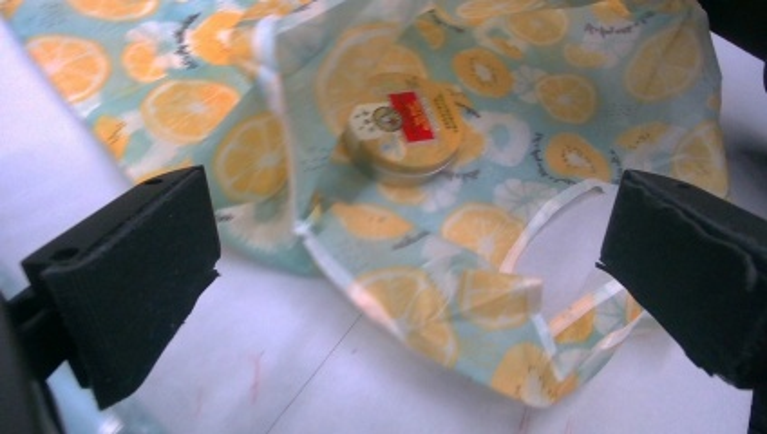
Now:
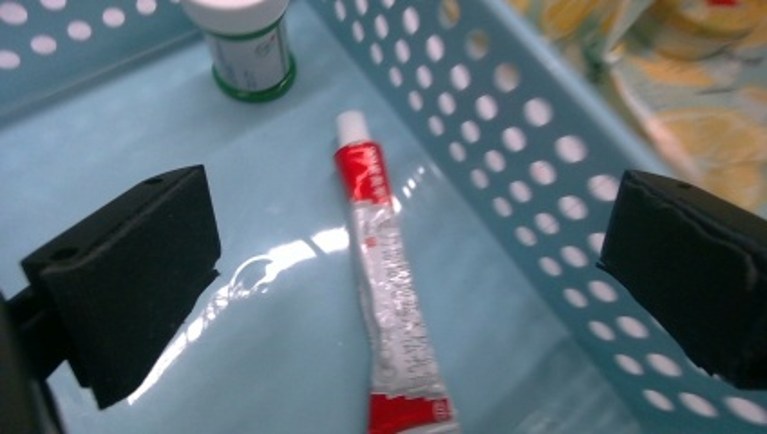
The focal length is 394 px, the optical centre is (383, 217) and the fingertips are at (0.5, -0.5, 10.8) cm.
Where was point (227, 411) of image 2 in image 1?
out of view
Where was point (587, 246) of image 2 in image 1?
out of view
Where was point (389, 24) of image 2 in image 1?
out of view
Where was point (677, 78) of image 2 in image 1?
[377, 230]
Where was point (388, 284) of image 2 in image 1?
out of view
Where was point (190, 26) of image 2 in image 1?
out of view
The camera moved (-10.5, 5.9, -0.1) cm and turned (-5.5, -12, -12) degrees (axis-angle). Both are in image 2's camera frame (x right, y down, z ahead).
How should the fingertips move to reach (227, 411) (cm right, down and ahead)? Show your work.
Same point in image 1: out of view, so can't triangulate
Estimated depth ≈ 14.6 cm
Right of the camera ≈ -5.9 cm
Down from the camera ≈ 7.3 cm
From the fingertips = (right, down, depth) - fingertips = (-5.9, 7.3, 14.6) - (0.5, -0.5, 10.8) = (-6.4, 7.8, 3.8) cm
Between the fingers? no
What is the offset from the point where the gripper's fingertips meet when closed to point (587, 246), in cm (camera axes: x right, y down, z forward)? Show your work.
Same point in image 1: out of view, so can't triangulate
Estimated depth ≈ 13.1 cm
Right of the camera = (x - centre x) · depth / focal length = (587 - 383) · 13.1 / 394 = 6.8 cm
Down from the camera = (y - centre y) · depth / focal length = (246 - 217) · 13.1 / 394 = 1.0 cm
From the fingertips = (right, down, depth) - fingertips = (6.8, 1.0, 13.1) - (0.5, -0.5, 10.8) = (6.3, 1.5, 2.3) cm
Between the fingers? no
